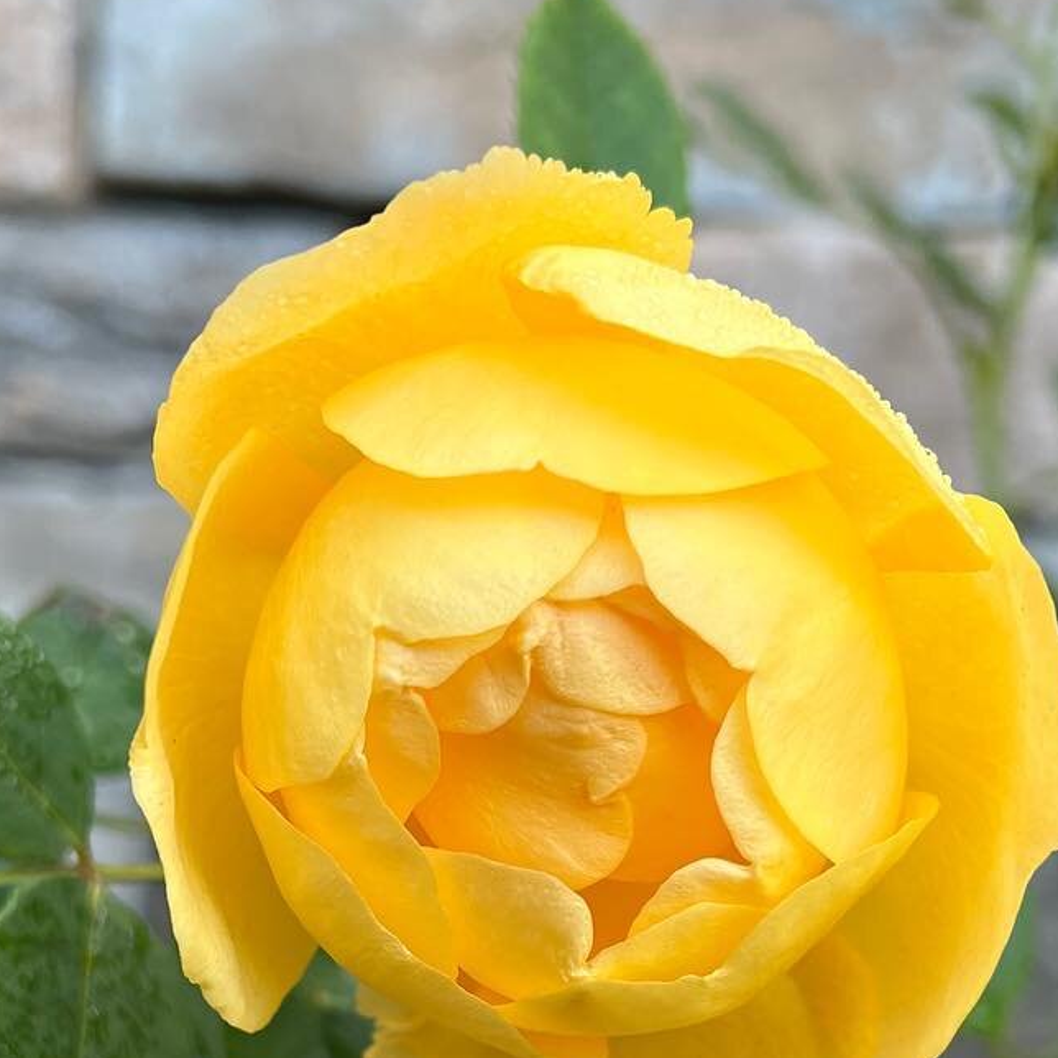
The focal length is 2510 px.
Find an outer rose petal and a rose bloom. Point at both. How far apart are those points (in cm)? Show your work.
Outer rose petal: pixel (212, 733), depth ≈ 22.2 cm
Rose bloom: pixel (588, 710), depth ≈ 21.5 cm
Gap in the image plane ≈ 3.3 cm
Depth gap = 22.2 − 21.5 = 0.7 cm
Total distance = √(gap in the image plane² + depth gap²) = √(3.3² + 0.7²) = 3.4 cm
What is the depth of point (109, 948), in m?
0.23
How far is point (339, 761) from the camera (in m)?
0.21
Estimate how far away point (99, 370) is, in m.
0.50
